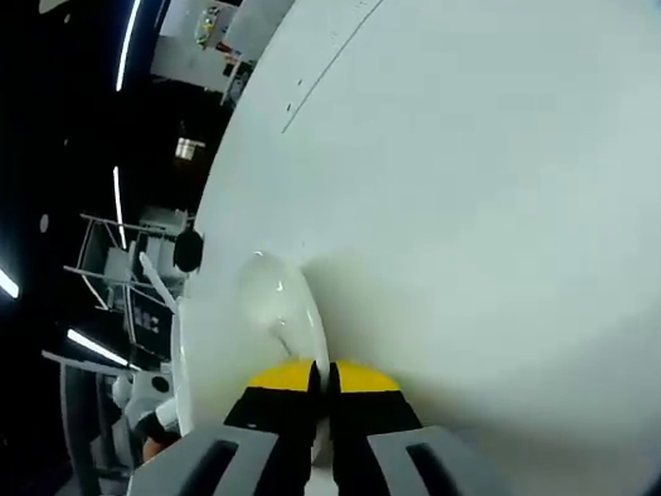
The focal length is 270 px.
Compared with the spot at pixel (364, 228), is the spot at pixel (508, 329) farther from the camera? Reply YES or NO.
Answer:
NO
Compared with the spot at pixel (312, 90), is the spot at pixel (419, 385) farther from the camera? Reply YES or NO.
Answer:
NO
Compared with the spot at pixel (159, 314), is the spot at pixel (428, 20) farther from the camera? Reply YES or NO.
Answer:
NO
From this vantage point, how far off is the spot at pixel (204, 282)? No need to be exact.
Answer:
650 millimetres
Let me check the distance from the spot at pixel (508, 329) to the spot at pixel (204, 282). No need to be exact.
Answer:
704 millimetres
